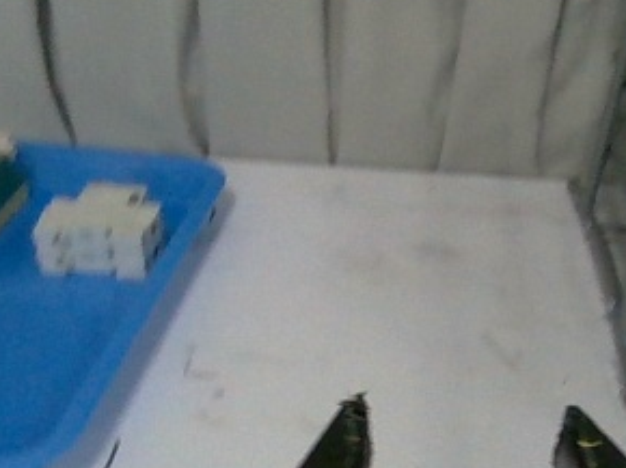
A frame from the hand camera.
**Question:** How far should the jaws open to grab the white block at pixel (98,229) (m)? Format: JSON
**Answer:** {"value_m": 0.082}

